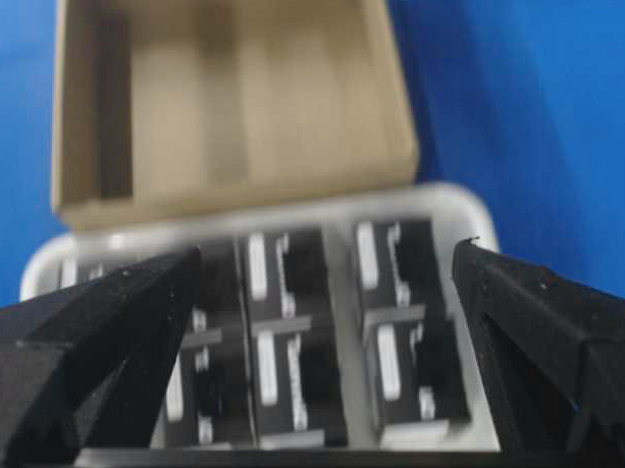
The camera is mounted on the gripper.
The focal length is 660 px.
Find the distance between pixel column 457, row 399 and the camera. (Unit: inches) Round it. about 14 in
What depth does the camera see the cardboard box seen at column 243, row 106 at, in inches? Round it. about 20 in
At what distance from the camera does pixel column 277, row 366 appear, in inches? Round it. about 14 in
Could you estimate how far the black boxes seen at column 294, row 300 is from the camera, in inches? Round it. about 15 in
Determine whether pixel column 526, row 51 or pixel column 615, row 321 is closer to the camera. pixel column 615, row 321
